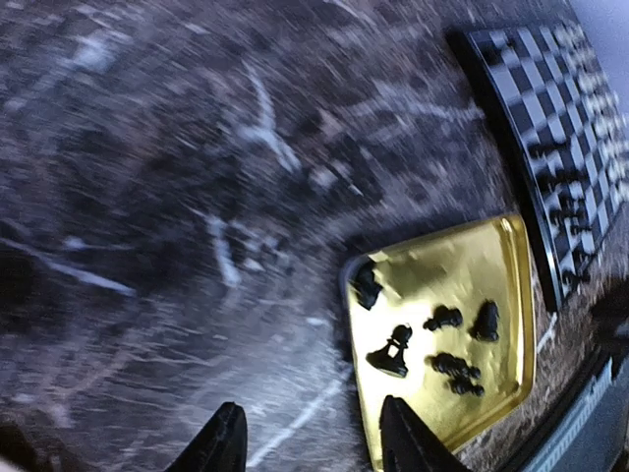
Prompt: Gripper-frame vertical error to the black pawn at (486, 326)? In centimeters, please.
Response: The gripper should go 6.9cm down.

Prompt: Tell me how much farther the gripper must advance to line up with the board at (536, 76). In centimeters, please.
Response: Looks like 24.1cm.

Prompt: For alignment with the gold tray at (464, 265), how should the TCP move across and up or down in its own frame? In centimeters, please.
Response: The gripper should go 11.4cm right and 2.6cm down.

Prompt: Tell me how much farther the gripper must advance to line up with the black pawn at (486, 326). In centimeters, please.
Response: Looks like 11.9cm.

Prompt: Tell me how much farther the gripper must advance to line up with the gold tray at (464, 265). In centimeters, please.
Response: Looks like 14.0cm.

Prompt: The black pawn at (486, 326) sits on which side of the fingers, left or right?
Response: Right!

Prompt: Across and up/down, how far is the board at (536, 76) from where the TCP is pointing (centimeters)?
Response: Shift 22.8cm right and 13.0cm up.

